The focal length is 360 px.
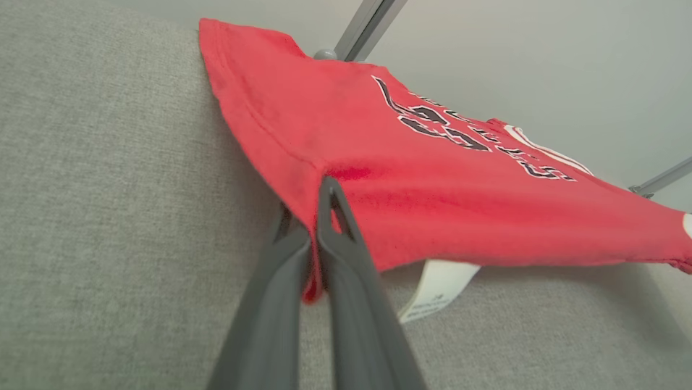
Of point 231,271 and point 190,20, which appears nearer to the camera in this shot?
point 231,271

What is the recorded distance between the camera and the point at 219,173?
0.169 metres

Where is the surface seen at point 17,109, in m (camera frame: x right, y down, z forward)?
(-0.141, -0.036, 0.136)

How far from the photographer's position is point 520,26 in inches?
23.45

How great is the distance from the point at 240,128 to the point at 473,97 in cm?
65.2

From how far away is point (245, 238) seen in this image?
6.14 inches

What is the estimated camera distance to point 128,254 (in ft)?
0.420

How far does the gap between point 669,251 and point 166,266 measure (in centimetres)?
33.0

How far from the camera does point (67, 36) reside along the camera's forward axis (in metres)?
0.175

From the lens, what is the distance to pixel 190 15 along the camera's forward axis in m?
0.480

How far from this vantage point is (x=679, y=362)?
0.941 ft

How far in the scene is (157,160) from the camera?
156 millimetres

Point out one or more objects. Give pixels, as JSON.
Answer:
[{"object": "garment", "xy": [439, 196]}]

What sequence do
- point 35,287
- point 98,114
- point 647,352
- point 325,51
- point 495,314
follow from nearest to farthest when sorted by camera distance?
point 35,287, point 98,114, point 495,314, point 647,352, point 325,51

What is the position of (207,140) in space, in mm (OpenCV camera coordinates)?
(-72, -28, 178)

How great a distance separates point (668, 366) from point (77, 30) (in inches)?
18.04

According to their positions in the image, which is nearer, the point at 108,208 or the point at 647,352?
the point at 108,208

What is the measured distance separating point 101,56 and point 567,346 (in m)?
0.316
